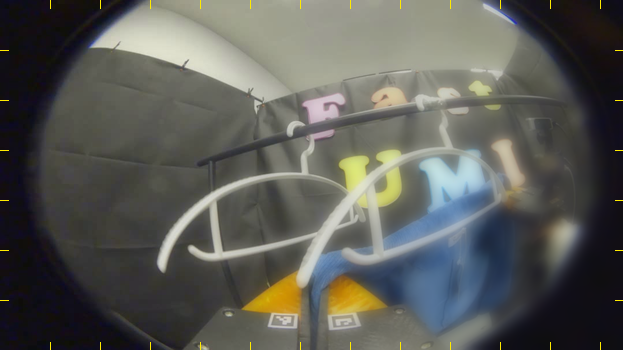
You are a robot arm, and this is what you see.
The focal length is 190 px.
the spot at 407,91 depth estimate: 90.1 cm
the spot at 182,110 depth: 77.7 cm
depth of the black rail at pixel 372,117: 24.0 cm
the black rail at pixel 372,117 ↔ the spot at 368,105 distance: 87.8 cm
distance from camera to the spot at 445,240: 14.9 cm
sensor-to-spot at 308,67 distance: 215.2 cm
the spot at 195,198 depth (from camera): 77.6 cm
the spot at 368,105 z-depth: 99.3 cm
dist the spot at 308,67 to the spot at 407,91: 179.3 cm
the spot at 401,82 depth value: 92.8 cm
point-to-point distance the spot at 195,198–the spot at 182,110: 55.2 cm
